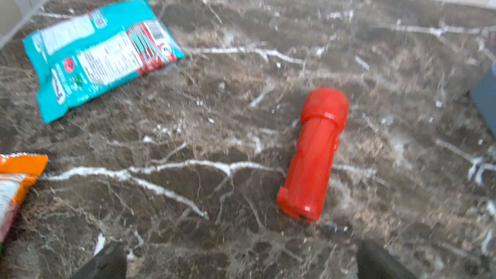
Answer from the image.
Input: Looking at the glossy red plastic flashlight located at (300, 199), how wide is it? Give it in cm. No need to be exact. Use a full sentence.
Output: Side to side, the width of the glossy red plastic flashlight located at (300, 199) is about 3 cm.
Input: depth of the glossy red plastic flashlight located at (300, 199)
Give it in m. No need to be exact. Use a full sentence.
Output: From where the picture was taken, the glossy red plastic flashlight located at (300, 199) is about 0.19 m away.
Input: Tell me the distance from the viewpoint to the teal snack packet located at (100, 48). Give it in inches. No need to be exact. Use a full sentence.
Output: The distance from the camera to the teal snack packet located at (100, 48) is 11 in.
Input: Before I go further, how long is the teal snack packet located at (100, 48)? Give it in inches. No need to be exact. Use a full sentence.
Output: At full length, the teal snack packet located at (100, 48) measures close to 6 in.
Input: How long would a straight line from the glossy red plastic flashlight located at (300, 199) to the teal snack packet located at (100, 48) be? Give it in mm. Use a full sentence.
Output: Measured in 3D, the distance from the glossy red plastic flashlight located at (300, 199) to the teal snack packet located at (100, 48) is 268 mm.
